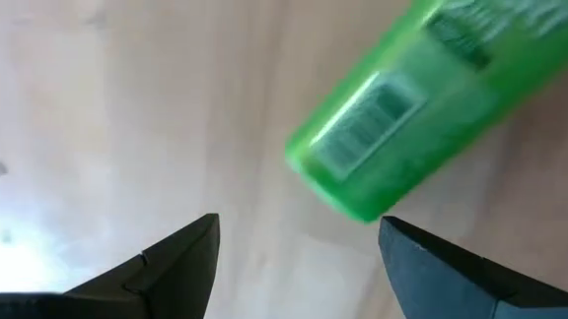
You point straight at the green Pert bottle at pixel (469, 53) after moving 0.035 meters to the right and 0.058 meters up.
